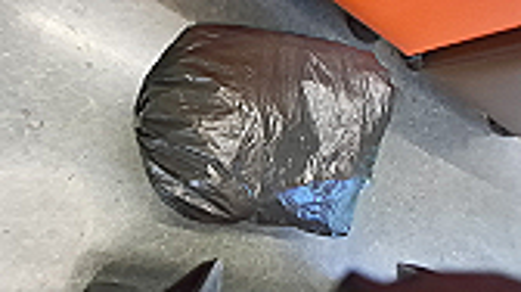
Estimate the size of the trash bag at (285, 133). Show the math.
Actual size ≈ 30.2 cm
Edge pixels: (139, 112), (375, 146)
Size in pixels = √((375 − 139)² + (146 − 112)²) = 238 px
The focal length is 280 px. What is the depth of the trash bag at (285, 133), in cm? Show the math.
Distance = focal length × actual size ÷ size in pixels = 280 × 30.2 ÷ 238 = 35.5 cm
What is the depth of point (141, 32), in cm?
45.0
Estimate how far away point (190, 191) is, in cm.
32.5
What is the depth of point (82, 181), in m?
0.420
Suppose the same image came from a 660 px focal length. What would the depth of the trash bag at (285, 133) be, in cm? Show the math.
Distance = focal length × actual size ÷ size in pixels = 660 × 30.2 ÷ 238 = 83.7 cm
